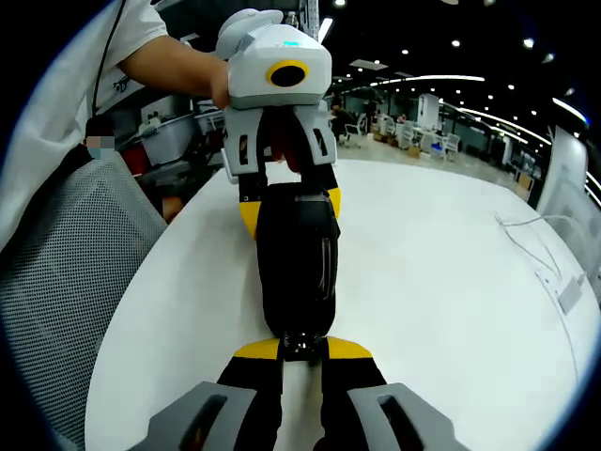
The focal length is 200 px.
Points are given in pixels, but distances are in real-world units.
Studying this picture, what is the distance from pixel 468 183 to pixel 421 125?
499.2cm

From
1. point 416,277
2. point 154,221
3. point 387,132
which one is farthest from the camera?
point 387,132

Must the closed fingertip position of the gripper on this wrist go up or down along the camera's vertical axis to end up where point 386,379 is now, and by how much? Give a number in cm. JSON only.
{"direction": "down", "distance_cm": 2.8}

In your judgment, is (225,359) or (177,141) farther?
(177,141)

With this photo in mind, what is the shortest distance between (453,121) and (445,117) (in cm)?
22.6

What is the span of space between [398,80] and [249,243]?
5.874 m

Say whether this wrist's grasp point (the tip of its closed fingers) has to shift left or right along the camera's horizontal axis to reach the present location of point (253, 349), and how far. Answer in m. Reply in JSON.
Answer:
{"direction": "left", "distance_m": 0.028}

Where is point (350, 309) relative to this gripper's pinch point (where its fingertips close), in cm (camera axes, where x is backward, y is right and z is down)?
(-1.7, 3.2, -0.8)

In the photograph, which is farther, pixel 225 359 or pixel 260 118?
pixel 260 118

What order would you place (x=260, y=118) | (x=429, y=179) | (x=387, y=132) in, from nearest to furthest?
1. (x=260, y=118)
2. (x=429, y=179)
3. (x=387, y=132)

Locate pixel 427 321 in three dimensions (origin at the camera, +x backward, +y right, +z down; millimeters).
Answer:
(-127, 100, 66)

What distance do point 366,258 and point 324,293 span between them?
100 millimetres

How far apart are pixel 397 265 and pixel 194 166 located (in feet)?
3.706

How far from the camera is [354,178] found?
0.349m

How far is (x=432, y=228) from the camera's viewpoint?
0.225 metres

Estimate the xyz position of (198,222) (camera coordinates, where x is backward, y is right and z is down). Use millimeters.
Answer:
(-239, -138, -22)

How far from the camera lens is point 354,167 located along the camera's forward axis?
418 millimetres

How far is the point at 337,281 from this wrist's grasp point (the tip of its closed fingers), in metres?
0.053

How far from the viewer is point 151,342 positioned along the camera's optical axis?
108 millimetres

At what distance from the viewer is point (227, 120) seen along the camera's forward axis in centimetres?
13.7

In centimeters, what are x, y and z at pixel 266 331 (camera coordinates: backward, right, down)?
(-12.9, -2.6, 6.5)

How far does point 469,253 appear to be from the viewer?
186mm

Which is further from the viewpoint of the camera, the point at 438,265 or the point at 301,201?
the point at 438,265

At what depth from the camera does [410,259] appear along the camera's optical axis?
7.16 inches

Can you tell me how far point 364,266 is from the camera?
6.97 inches

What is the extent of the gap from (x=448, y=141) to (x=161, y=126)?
490.7 cm

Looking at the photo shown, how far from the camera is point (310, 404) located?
8.8 cm
